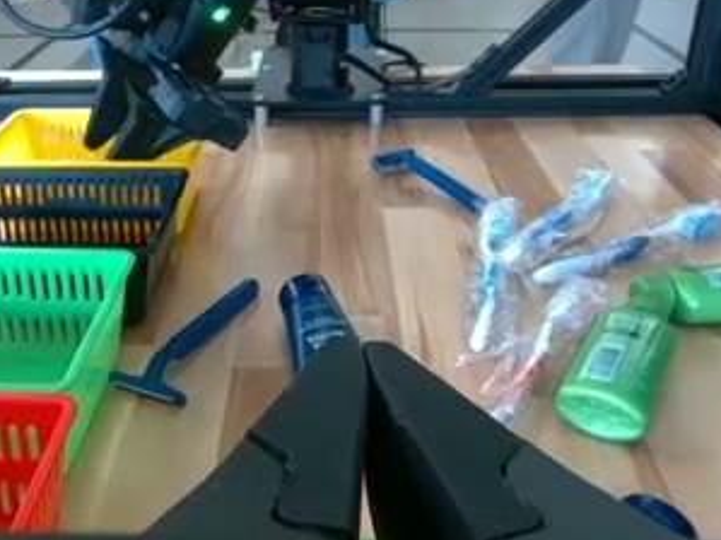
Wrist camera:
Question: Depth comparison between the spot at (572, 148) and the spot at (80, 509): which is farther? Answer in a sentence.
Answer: Looking at the spot at (572, 148) and the spot at (80, 509), the one further back is the spot at (572, 148).

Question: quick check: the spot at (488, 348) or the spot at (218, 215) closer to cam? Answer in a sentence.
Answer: In the comparison between the spot at (488, 348) and the spot at (218, 215), the closer to the camera is the spot at (488, 348).

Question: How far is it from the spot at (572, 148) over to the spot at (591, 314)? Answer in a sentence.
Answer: As the crow flies, the spot at (572, 148) to the spot at (591, 314) is 287 millimeters.

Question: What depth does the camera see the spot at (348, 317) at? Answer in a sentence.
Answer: In this image, the depth of the spot at (348, 317) is roughly 439 millimeters.

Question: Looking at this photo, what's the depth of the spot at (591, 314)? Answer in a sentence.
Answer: The distance between the lens and the spot at (591, 314) is 431 millimeters.

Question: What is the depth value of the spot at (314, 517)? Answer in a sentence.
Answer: The camera's distance to the spot at (314, 517) comes out to 61 millimeters.

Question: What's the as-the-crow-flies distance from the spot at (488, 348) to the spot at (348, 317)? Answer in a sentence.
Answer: distance from the spot at (488, 348) to the spot at (348, 317) is roughly 79 millimeters

